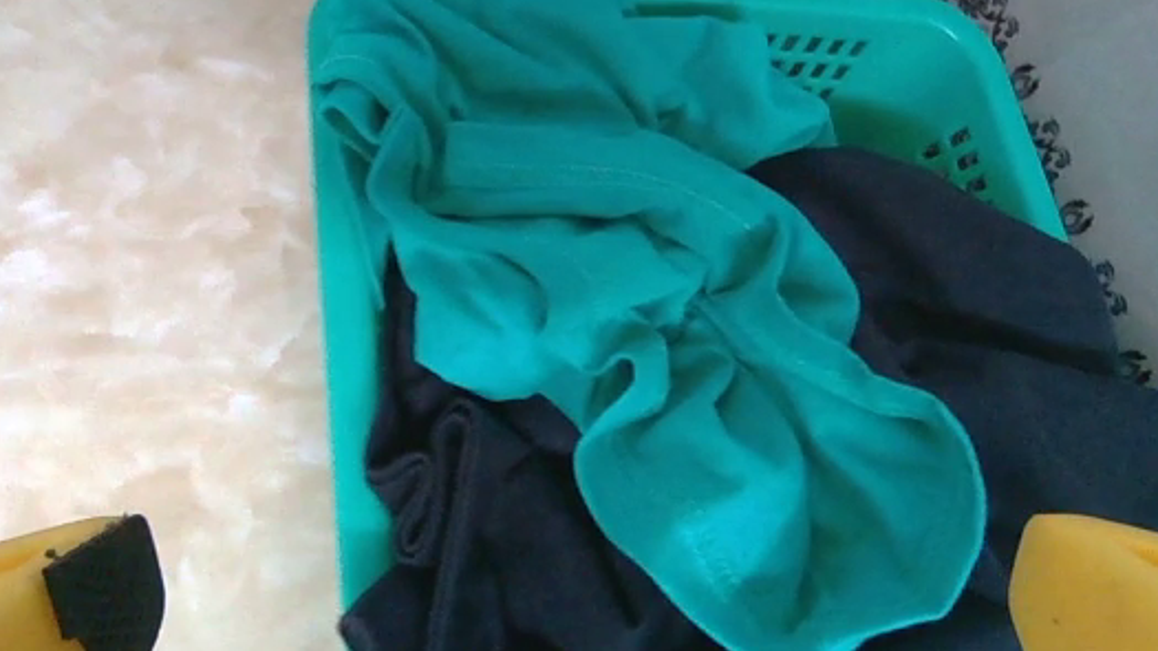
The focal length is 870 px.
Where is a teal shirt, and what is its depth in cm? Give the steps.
Position in the image: (550, 144)
Edges: (443, 376), (803, 221)
Apparent span = √((803 − 443)² + (376 − 221)²) = 392 px
Actual span ≈ 10.2 cm
Depth = focal length × actual span ÷ apparent span = 870 × 10.2 ÷ 392 = 22.6 cm
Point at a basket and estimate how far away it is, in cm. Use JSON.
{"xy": [907, 73], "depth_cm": 35.0}
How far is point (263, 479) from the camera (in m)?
0.298
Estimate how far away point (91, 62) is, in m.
0.330
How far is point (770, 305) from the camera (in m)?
0.213
